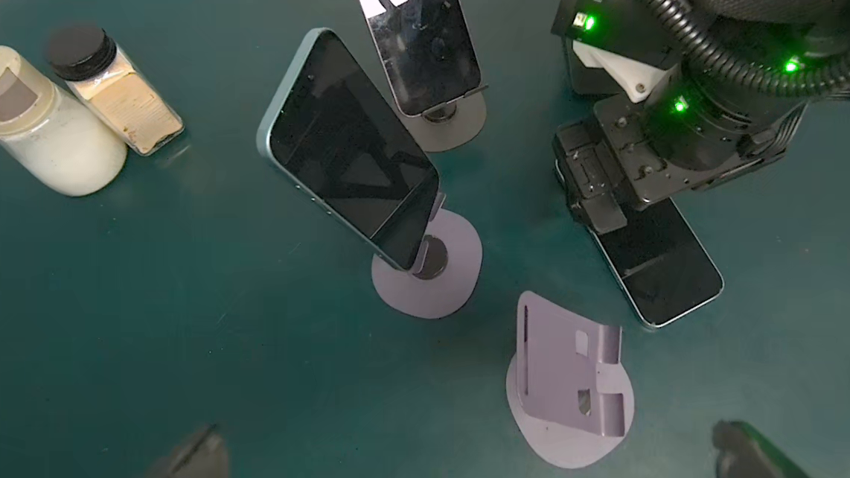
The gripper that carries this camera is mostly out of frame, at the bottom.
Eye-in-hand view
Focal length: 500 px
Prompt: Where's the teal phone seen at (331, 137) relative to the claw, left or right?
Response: left

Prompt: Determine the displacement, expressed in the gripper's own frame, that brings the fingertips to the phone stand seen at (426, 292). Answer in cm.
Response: left 2.8 cm / down 15.8 cm / forward 23.8 cm

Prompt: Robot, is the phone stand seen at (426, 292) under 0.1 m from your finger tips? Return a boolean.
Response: false

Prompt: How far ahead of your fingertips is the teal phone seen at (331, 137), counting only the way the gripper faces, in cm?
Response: approx. 16.8 cm

